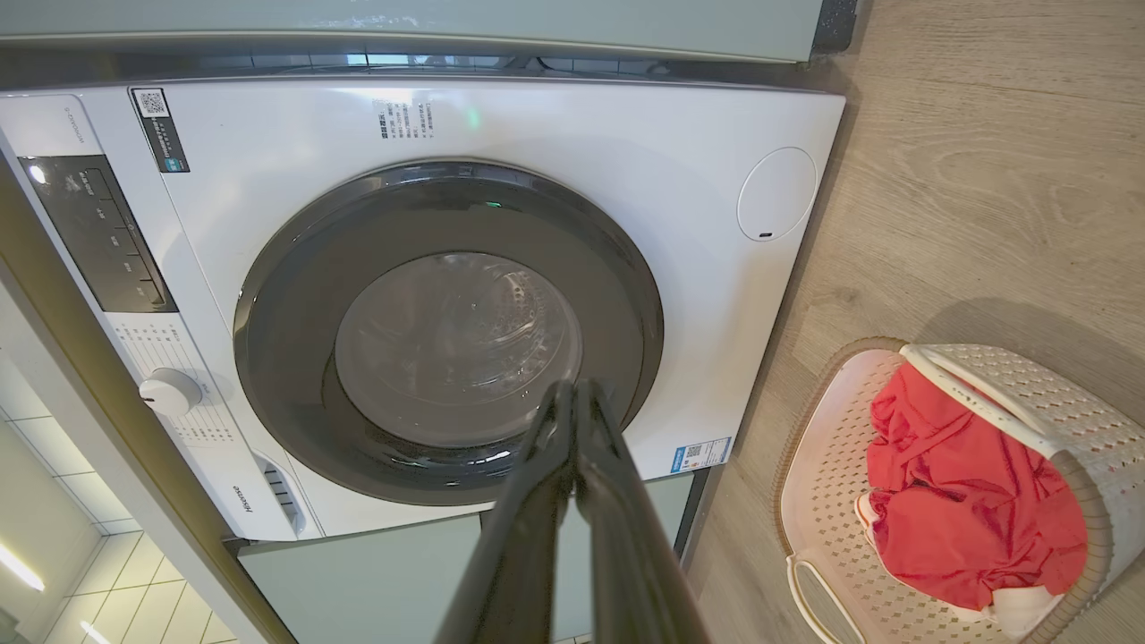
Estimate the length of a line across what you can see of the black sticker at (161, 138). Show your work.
Real size ≈ 7.1 cm
Edge pixels: (145, 89), (173, 173)
Apparent size = √((173 - 145)² + (173 - 89)²) = 89 px
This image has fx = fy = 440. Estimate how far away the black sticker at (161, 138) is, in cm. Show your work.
Distance = focal length × real size / apparent size = 440 × 7.1 / 89 = 35.1 cm
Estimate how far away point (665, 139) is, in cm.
47.7
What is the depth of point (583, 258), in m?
0.49
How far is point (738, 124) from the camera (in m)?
0.49
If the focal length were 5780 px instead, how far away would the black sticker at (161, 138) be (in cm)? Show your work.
Distance = focal length × real size / apparent size = 5780 × 7.1 / 89 = 461.1 cm
